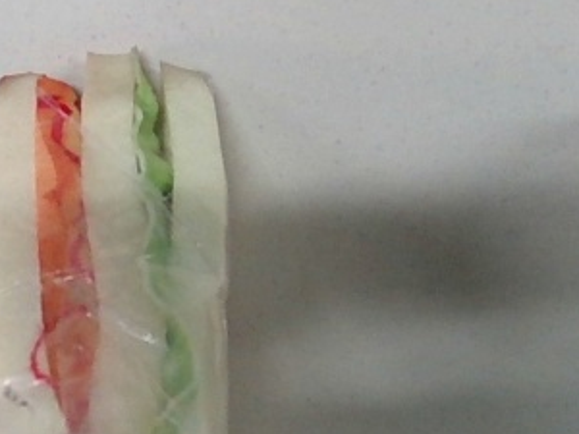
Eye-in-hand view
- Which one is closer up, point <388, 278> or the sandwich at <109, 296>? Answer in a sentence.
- Of the sandwich at <109, 296> and point <388, 278>, the one nearer the lens is the sandwich at <109, 296>.
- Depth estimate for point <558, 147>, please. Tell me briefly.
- In camera coordinates, point <558, 147> has a depth of 7.6 in.
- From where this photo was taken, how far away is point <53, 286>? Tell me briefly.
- From the lens, point <53, 286> is about 5.1 in away.
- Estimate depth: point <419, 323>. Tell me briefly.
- The picture puts point <419, 323> at a depth of 7.8 in.
